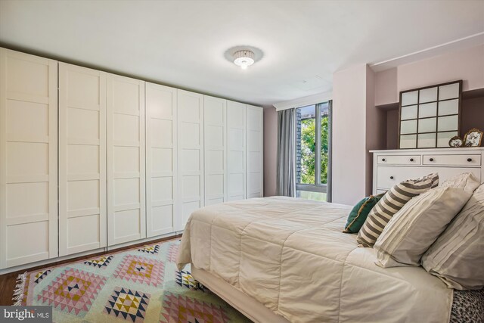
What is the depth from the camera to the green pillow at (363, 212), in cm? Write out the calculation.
Opposite edges: (343, 232), (384, 193)
Real span across the view: about 36.5 cm
Span in the image = sqrt((384 - 343)^2 + (232 - 193)^2) = 57 px
Focal length: about 240 px
Depth = focal length * real span / span in the image = 240 * 36.5 / 57 = 153.7 cm
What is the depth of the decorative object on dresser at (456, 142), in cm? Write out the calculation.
Opposite edges: (448, 141), (463, 141)
Real span across the view: about 15.3 cm
Span in the image = 463 - 448 = 15 px
Depth = focal length * real span / span in the image = 240 * 15.3 / 15 = 244.8 cm
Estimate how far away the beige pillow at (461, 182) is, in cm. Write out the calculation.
Opposite edges: (438, 186), (480, 183)
Real span across the view: about 26.1 cm
Span in the image = sqrt((480 - 438)^2 + (186 - 183)^2) = 42 px
Depth = focal length * real span / span in the image = 240 * 26.1 / 42 = 149.1 cm
